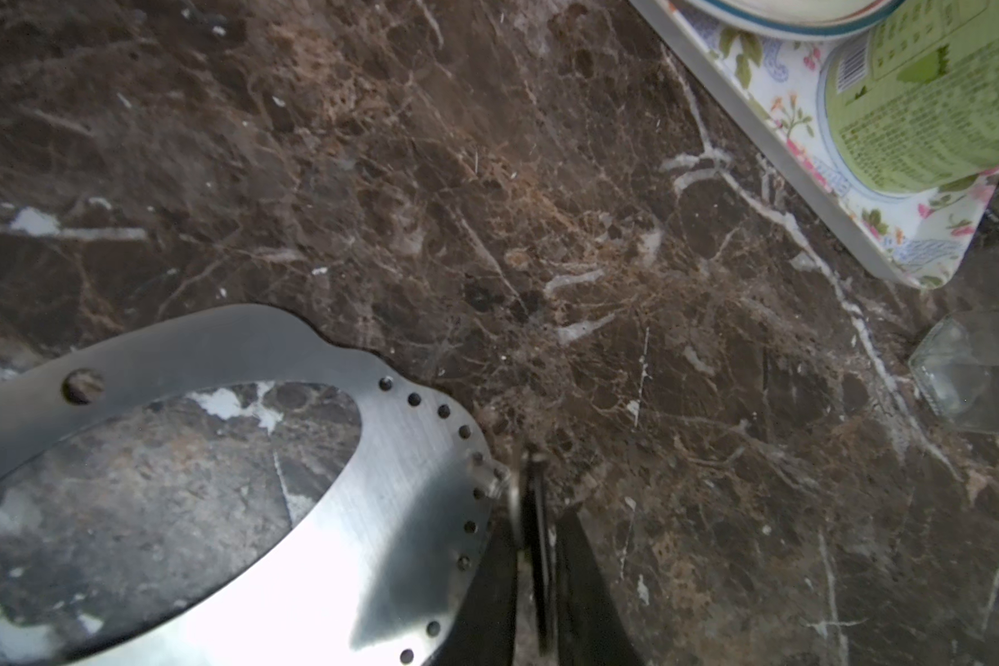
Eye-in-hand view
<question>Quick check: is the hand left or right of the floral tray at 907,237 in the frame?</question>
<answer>left</answer>
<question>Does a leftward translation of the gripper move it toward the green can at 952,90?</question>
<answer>no</answer>
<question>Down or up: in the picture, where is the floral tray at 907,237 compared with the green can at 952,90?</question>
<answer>down</answer>
